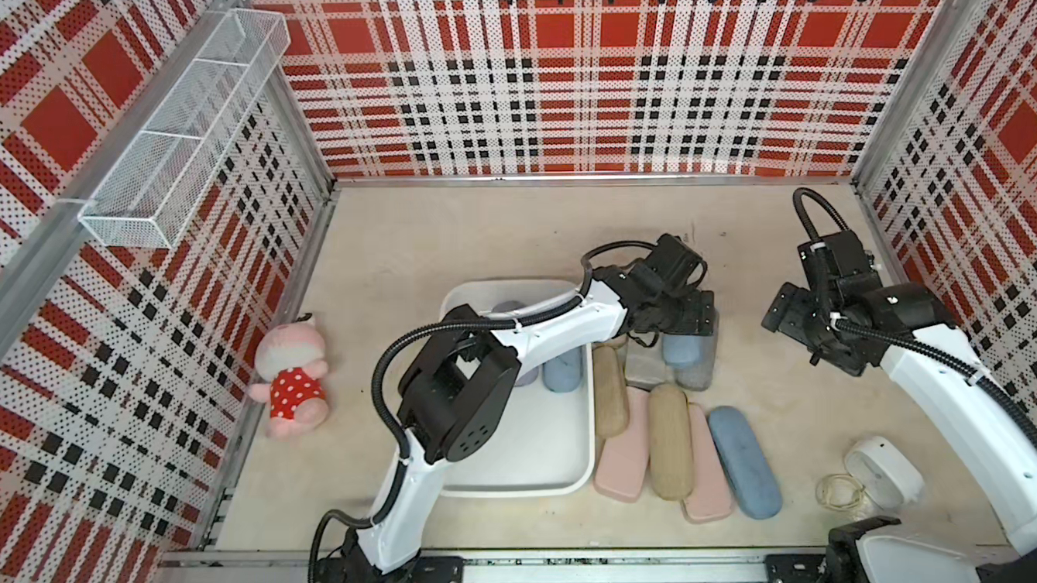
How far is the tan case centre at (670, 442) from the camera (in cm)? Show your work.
Opposite edges: (670, 383), (670, 500)
Physical size ≈ 16.2 cm
Size in the image = 500 - 383 = 117 px
Focal length ≈ 570 px
Depth = focal length · physical size / size in the image = 570 · 16.2 / 117 = 78.9 cm
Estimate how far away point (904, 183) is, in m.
1.129
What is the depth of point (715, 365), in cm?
94.8
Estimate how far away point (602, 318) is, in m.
0.636
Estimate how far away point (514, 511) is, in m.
0.815
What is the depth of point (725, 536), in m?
0.796
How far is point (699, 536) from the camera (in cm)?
79.4
